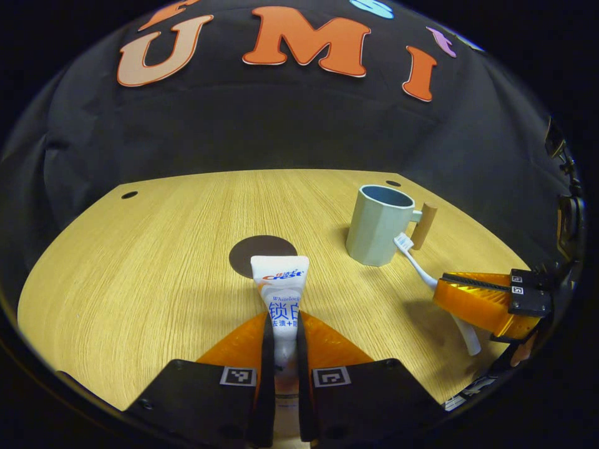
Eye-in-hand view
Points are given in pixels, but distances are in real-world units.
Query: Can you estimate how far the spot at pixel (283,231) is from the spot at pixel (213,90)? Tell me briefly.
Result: Approximately 37.0 cm.
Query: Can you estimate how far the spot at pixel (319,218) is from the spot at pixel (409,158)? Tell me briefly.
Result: Approximately 44.6 cm.
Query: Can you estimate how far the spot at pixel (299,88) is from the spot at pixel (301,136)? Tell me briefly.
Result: Approximately 14.3 cm.
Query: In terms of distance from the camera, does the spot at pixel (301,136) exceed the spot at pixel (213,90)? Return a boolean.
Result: True
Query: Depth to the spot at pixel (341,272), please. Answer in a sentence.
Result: It's roughly 27.5 cm from the lens.
